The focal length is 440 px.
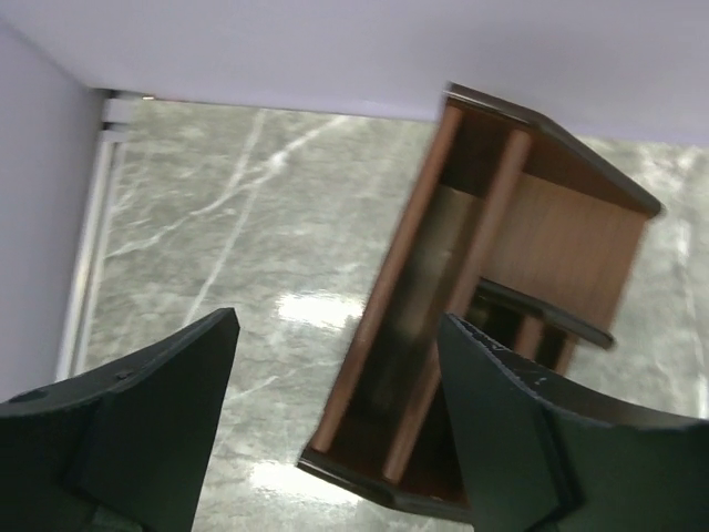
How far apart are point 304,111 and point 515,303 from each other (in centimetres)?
23.3

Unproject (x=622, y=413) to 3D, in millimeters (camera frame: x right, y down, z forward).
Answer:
(41, 22, 65)

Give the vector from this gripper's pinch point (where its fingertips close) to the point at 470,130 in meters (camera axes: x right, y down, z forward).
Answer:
(0.065, -0.088, 0.069)

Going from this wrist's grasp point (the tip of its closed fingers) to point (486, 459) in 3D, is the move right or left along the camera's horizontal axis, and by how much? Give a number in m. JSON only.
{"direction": "right", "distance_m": 0.035}

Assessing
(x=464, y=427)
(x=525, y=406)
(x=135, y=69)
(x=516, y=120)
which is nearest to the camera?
(x=525, y=406)

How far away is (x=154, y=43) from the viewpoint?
1.009 feet

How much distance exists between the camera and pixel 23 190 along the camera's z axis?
0.336 metres

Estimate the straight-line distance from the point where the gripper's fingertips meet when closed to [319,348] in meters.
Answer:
0.186

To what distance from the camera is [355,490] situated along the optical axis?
0.186m

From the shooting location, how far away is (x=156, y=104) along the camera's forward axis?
0.362m

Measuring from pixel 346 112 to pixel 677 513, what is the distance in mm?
339

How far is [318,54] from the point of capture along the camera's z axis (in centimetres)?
29.2

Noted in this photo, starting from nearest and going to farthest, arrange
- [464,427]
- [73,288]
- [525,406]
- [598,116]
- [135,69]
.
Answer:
[525,406] < [464,427] < [598,116] < [135,69] < [73,288]

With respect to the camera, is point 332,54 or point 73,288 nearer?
point 332,54

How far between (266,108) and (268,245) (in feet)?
0.373

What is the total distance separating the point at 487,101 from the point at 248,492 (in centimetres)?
30.9

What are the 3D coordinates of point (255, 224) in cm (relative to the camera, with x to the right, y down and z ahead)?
(-7.7, -3.5, 34.4)

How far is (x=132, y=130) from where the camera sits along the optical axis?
14.27 inches

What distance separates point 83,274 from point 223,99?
0.624 feet

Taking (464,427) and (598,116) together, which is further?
(598,116)

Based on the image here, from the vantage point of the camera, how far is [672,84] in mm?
265

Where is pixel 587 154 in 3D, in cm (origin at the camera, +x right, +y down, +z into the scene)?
(11.3, -5.5, 20.7)

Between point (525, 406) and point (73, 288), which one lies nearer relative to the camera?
point (525, 406)

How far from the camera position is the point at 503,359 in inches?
3.91

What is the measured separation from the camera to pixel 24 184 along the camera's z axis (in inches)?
13.26

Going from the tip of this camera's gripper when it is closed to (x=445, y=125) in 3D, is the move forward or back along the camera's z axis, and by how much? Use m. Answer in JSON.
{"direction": "forward", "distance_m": 0.053}

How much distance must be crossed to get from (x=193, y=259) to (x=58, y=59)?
19.7 centimetres
